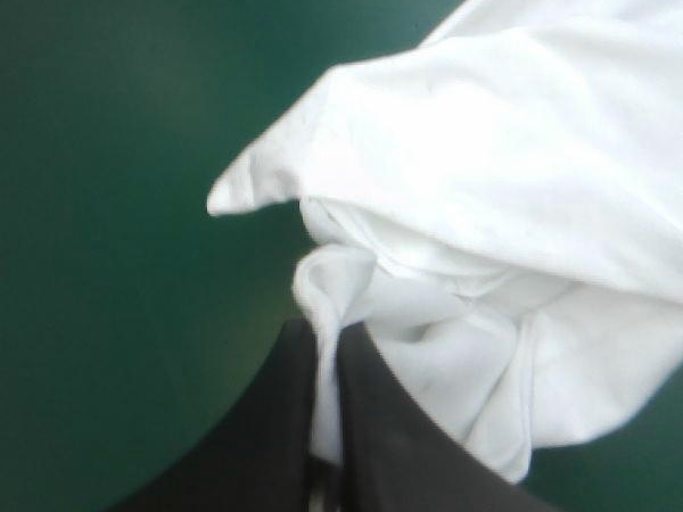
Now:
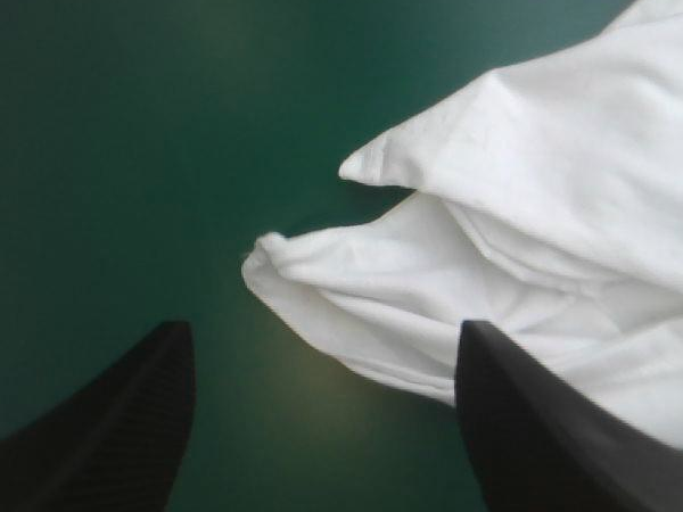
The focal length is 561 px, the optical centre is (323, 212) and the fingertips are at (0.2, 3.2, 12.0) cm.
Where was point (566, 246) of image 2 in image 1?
[444, 236]
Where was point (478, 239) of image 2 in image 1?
[369, 244]
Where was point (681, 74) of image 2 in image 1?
[498, 78]
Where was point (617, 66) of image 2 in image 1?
[449, 73]
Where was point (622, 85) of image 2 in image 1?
[455, 86]
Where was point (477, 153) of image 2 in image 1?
[343, 147]
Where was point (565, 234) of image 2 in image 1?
[440, 225]
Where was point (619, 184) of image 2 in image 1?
[472, 175]
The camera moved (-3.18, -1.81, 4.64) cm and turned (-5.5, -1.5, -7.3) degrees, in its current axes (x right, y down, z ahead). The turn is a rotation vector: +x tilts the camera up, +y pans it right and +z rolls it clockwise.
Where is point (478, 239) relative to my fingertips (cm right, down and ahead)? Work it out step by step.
In image 1: (369, 244)
Lens distortion: small
With the camera's turn undone = (369, 244) rotated by (5.5, 1.5, 7.3) degrees = (383, 197)
Shift in x = 383 - 478 = -95 px
Pixels from centre = 383 - 323 = 60 px
Depth = (focal length * move right - pixels from centre * move ahead) / shift = (561 * (-3.18) - 60 * 4.64) / (-95) = (-1783.98 - 278.4) / (-95) = -2062.38 / (-95) = 21.7 cm
Right of the camera = (x - centre x) * depth / focal length = (478 - 323) * 21.7 / 561 = 6.0 cm
Down from the camera = (y - centre y) * depth / focal length = (239 - 212) * 21.7 / 561 = 1.0 cm
Offset = (right, down, depth) - fingertips = (6.0, 1.0, 21.7) - (0.2, 3.2, 12.0) = (5.8, -2.2, 9.7) cm
Between the fingers? no
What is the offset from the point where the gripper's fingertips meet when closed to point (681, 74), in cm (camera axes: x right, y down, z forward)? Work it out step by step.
In image 1: (498, 78)
Lens distortion: small
With the camera's turn undone = (498, 78) rotated by (5.5, 1.5, 7.3) degrees = (539, 44)
Shift in x = 539 - 681 = -142 px
Pixels from centre = 539 - 323 = 216 px
Depth = (focal length * move right - pixels from centre * move ahead) / shift = (561 * (-3.18) - 216 * 4.64) / (-142) = (-1783.98 - 1002.24) / (-142) = -2786.22 / (-142) = 19.6 cm
Right of the camera ≈ 12.3 cm
Down from the camera ≈ -4.8 cm
Offset = (right, down, depth) - fingertips = (12.3, -4.8, 19.6) - (0.2, 3.2, 12.0) = (12.1, -8.0, 7.6) cm
Between the fingers? no
